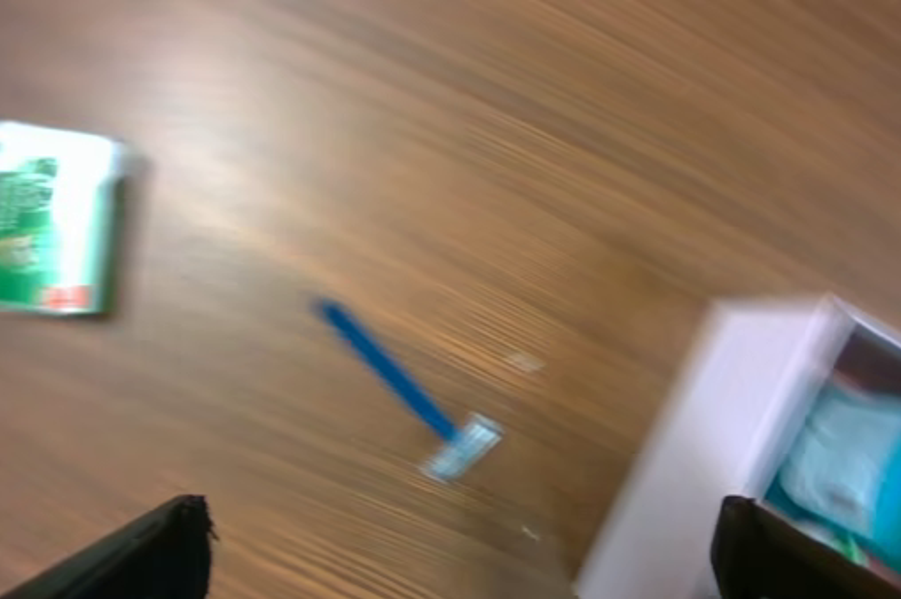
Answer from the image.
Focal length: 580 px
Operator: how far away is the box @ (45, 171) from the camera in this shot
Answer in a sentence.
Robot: Its depth is about 27.4 cm.
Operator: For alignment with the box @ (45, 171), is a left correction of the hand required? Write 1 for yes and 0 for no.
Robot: 1
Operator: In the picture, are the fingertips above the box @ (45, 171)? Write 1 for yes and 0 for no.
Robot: 0.
